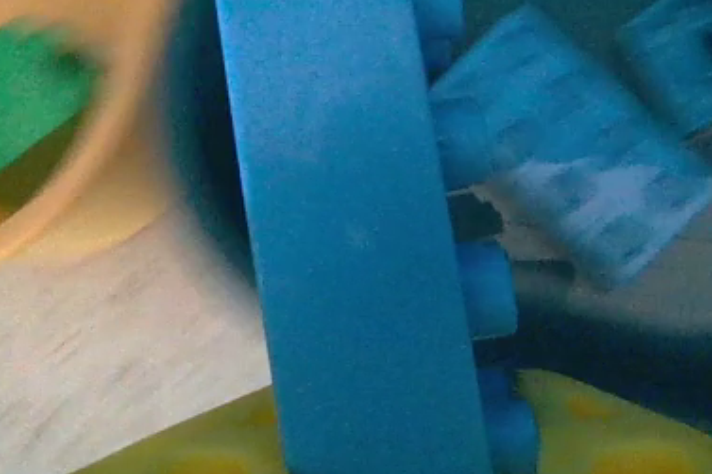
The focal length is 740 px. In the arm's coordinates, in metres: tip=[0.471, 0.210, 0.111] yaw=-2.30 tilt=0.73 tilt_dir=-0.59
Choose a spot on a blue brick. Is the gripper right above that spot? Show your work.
Blue brick: at (350, 250)
Going straight down, the gripper lands at: (419, 418)
Error right in the picture ~ -0.003 m
Error up in the picture ~ 0.017 m
Picture right, in the arm's axes = (cos(yaw), sin(yaw)) = (cos(-2.30), sin(-2.30)) = (-0.666, -0.746)
Picture up, in the arm's axes = (-sin(yaw), cos(yaw)) = (0.746, -0.666)
Move = error right * picture right + error up * picture up = -0.003 * (-0.666, -0.746) + 0.017 * (0.746, -0.666) = (0.015, -0.009) m
New position = tip + move = (0.471, 0.210) + (0.015, -0.009) = (0.486, 0.201) m
Distance to move = sqrt(0.015**2 + (-0.009)**2) = 0.017 m
Lined up (within 0.02 m)? 0.017 < 0.02, so yes
